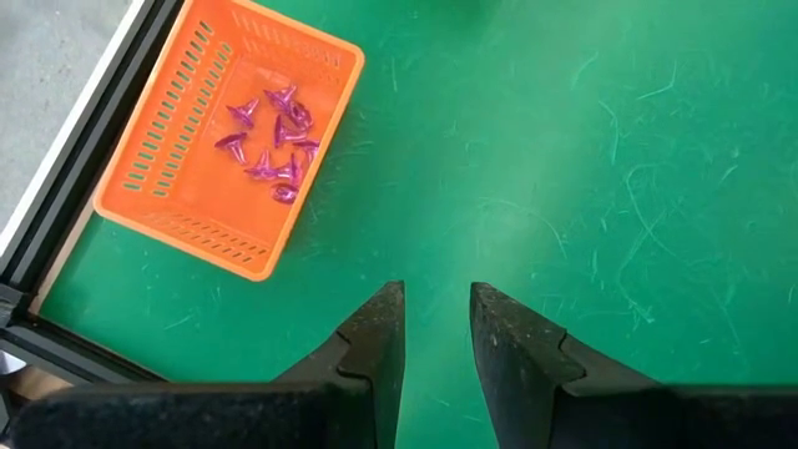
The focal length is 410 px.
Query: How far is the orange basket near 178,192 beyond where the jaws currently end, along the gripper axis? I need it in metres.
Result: 0.180 metres.
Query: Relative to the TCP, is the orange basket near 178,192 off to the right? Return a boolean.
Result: False
